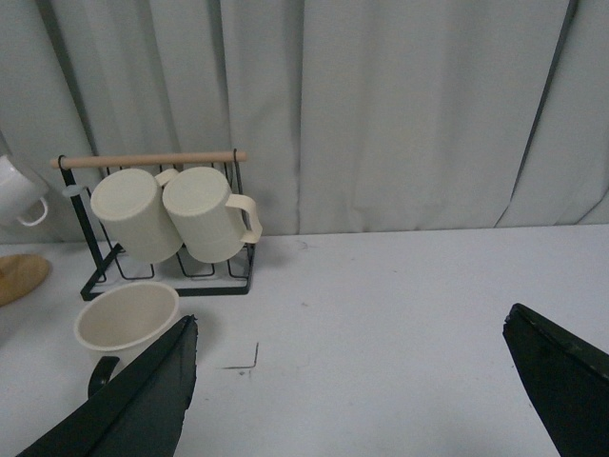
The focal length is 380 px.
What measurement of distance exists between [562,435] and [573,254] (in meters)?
0.61

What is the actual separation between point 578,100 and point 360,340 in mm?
430

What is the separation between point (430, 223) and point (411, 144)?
0.16 metres

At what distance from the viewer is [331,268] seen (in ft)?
1.83

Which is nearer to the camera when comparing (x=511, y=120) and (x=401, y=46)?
(x=401, y=46)

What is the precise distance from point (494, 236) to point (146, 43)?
1.919 ft

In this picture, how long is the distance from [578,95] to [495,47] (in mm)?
138

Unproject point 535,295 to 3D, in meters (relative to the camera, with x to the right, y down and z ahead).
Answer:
(0.307, 0.083, 0.501)

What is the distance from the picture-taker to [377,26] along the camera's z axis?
45.2 cm

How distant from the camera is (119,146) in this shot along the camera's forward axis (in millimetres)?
538

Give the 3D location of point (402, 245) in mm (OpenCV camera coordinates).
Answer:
(156, 19, 610)

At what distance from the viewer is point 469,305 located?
48.8 cm

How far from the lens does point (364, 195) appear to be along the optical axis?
23.29 inches

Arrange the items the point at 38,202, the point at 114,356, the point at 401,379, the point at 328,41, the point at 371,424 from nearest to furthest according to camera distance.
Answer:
the point at 114,356
the point at 371,424
the point at 401,379
the point at 328,41
the point at 38,202

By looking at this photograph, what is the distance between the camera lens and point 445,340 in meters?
0.44

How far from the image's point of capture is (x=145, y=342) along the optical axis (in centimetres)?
32.6

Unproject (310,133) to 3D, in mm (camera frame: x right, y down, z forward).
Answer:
(8, -137, 523)

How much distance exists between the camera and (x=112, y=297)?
1.255ft

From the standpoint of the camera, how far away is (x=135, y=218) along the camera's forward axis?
410 millimetres

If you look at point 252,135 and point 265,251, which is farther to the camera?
point 265,251

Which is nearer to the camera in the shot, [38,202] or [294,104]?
[294,104]

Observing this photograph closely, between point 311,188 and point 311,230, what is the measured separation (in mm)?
84

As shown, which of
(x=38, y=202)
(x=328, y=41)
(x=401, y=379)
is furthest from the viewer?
(x=38, y=202)
